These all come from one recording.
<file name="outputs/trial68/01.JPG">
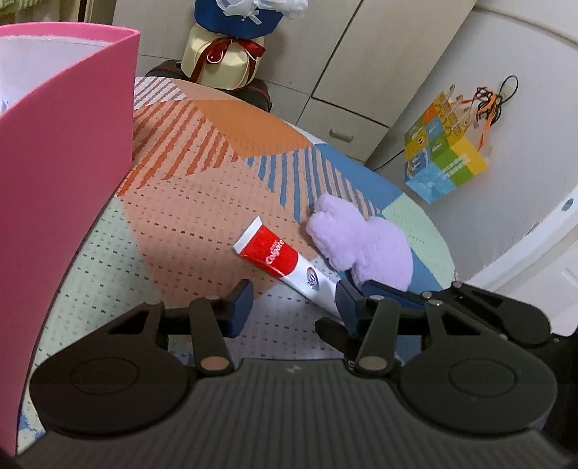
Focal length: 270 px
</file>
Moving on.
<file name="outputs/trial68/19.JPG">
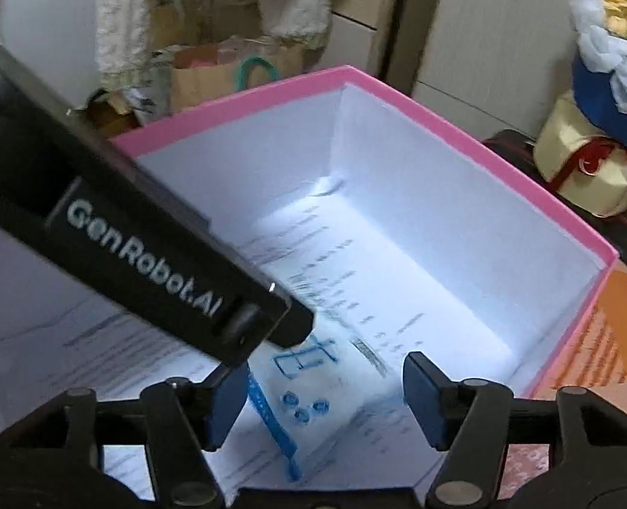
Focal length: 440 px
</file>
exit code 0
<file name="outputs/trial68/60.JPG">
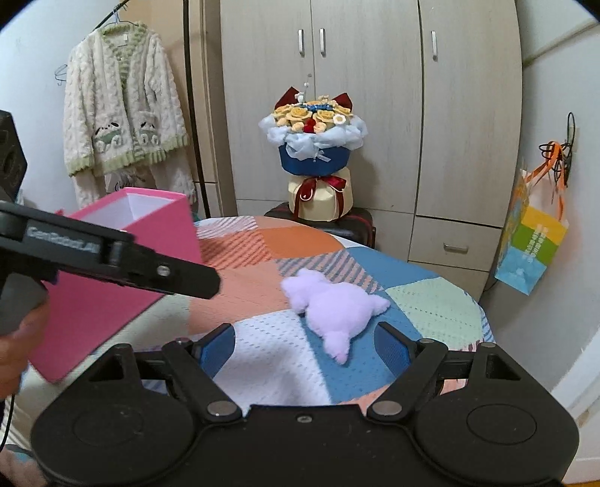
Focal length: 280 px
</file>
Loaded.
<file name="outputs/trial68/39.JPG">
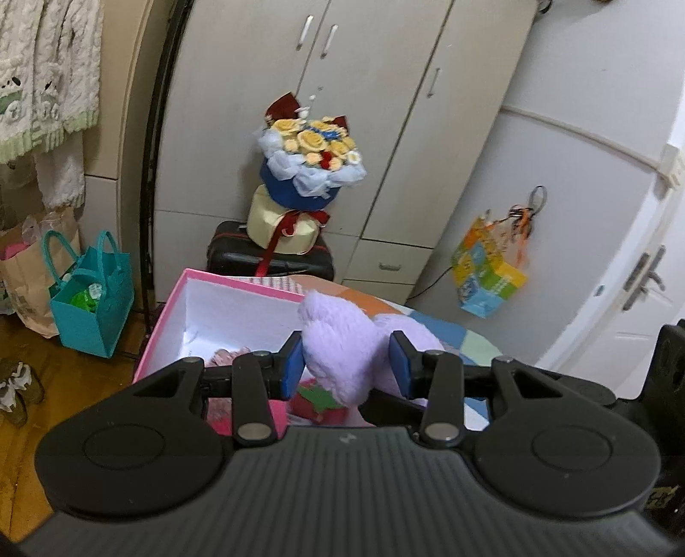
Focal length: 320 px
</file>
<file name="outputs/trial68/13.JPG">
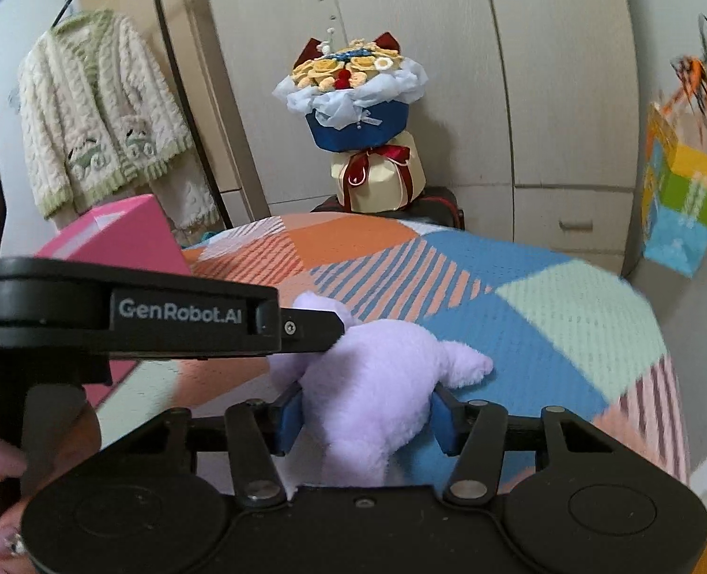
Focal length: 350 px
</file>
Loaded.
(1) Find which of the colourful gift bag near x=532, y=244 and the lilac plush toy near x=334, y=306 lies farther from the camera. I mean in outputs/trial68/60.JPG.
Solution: The colourful gift bag.
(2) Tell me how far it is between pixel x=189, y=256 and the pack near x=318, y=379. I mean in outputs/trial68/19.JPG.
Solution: Around 15.2 centimetres.
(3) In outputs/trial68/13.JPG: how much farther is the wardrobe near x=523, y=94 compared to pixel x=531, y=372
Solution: Around 48.5 centimetres.
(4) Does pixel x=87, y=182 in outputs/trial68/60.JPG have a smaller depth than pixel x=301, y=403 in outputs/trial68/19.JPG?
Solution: No.
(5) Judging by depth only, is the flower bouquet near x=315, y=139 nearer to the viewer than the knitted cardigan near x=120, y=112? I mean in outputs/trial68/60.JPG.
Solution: Yes.
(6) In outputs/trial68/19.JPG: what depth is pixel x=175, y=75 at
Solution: Around 96.5 centimetres.
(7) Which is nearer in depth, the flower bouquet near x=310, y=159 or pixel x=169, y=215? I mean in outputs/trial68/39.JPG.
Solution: The flower bouquet near x=310, y=159.
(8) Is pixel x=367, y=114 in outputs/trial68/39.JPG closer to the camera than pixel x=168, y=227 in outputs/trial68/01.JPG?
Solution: No.
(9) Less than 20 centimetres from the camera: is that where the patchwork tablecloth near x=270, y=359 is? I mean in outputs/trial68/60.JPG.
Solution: No.
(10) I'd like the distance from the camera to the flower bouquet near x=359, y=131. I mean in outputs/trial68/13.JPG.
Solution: Around 60.1 centimetres.
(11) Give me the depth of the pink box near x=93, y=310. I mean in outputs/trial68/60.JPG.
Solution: Around 24.7 centimetres.
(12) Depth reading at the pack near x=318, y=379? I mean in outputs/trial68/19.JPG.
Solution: Around 22.4 centimetres.
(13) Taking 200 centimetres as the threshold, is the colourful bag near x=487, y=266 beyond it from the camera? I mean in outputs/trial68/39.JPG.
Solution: No.
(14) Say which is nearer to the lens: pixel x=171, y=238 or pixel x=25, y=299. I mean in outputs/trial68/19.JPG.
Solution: Pixel x=171, y=238.
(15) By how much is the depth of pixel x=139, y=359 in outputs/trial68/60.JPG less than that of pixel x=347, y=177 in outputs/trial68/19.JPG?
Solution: 25.6 centimetres.
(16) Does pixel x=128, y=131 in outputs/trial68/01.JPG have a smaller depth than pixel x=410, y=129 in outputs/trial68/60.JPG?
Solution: Yes.
